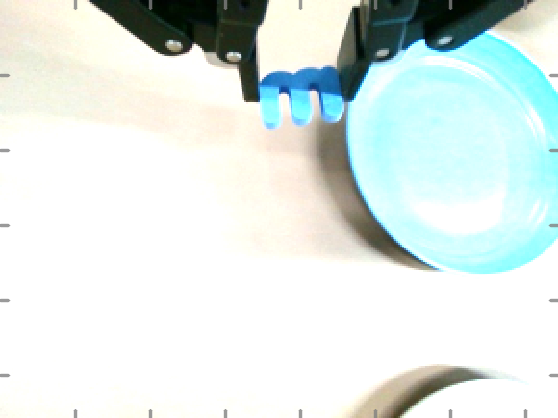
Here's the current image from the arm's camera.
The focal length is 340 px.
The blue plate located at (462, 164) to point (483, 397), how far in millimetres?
174 millimetres
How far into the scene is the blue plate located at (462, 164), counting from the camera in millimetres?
272 millimetres
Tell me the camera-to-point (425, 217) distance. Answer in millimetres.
255 millimetres
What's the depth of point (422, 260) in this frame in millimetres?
234 millimetres
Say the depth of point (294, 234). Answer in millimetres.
244 millimetres
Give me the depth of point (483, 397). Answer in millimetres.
239 millimetres
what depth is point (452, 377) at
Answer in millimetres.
247 millimetres
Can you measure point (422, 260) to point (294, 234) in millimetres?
91 millimetres
